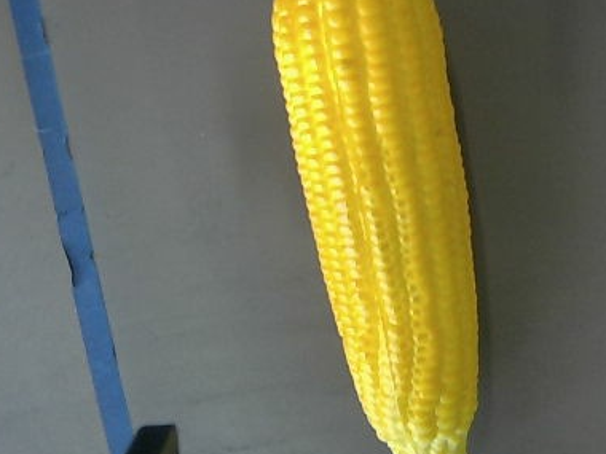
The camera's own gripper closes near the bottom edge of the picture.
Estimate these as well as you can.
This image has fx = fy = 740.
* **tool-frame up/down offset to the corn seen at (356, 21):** up by 94 millimetres
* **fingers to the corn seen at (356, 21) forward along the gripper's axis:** 48 millimetres
